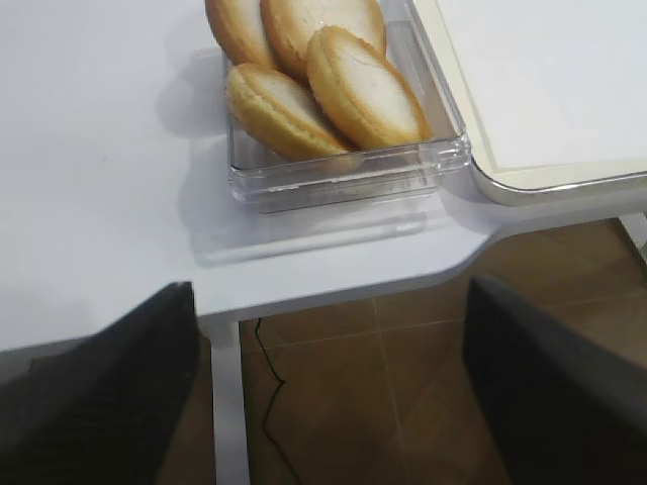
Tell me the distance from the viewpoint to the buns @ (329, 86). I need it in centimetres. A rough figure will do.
28 cm

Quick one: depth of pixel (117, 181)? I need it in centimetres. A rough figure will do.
34 cm

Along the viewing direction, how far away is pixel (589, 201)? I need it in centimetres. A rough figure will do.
30 cm

